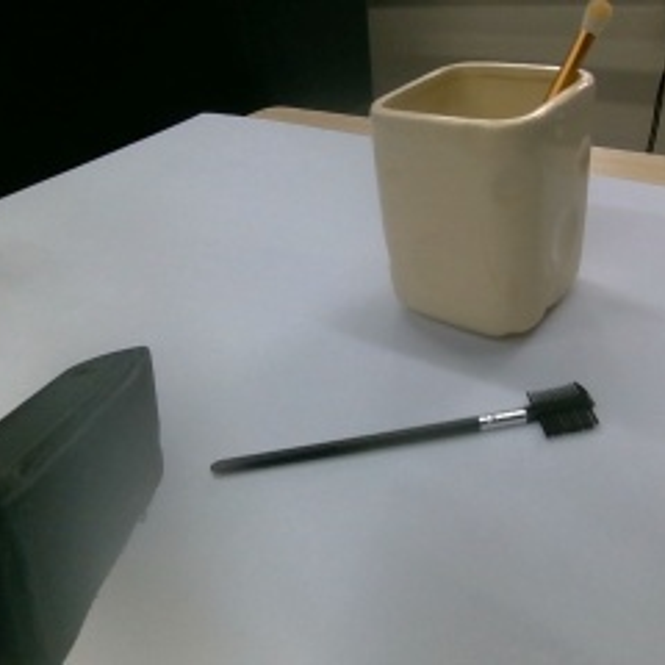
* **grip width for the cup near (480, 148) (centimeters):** 9.7
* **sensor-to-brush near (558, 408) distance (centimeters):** 25.4
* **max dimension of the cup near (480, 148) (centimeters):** 13.6
